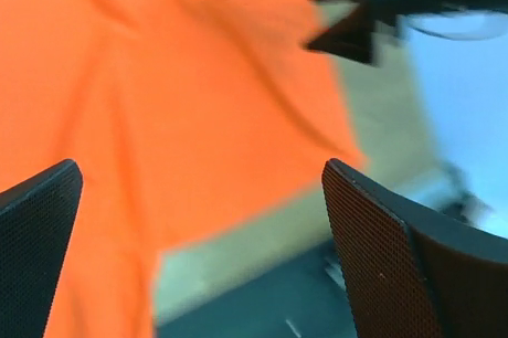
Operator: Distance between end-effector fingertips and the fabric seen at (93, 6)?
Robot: approx. 0.278 meters
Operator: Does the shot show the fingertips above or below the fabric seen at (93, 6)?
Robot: below
